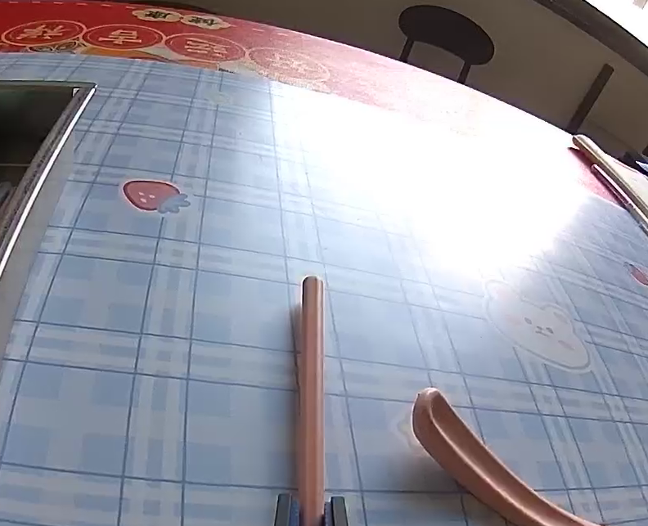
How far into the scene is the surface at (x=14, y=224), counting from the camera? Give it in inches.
Roughly 4.6 inches
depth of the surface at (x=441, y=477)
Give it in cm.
Roughly 14.6 centimeters
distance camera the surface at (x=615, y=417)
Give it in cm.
Roughly 20.3 centimeters
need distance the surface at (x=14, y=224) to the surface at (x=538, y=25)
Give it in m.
Roughly 1.453 meters
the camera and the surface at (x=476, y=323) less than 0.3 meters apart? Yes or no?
Yes
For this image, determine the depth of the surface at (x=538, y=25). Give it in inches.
Roughly 47.8 inches
